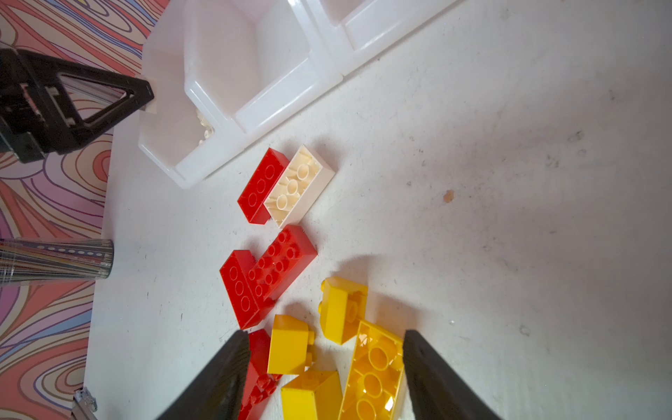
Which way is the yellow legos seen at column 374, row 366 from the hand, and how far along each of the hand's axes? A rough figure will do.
33 mm right / 59 mm down / 26 mm forward

